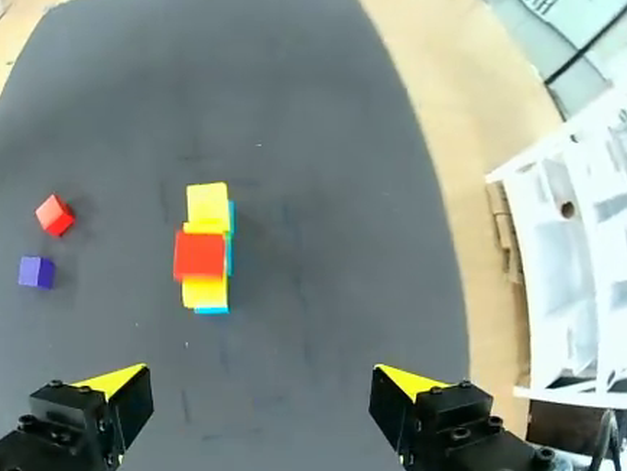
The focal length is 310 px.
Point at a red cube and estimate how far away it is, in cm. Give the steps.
Pixel: (197, 252)
Endpoints: (175, 255), (224, 255)
Span in pixels = 224 − 175 = 49 px
Physical span ≈ 3.2 cm
Depth = focal length × physical span / span in pixels = 310 × 3.2 / 49 = 20.2 cm
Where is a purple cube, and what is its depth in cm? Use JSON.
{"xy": [36, 272], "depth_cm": 25.0}
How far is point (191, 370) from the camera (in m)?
0.284
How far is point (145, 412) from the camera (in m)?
0.094
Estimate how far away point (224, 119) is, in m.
0.340
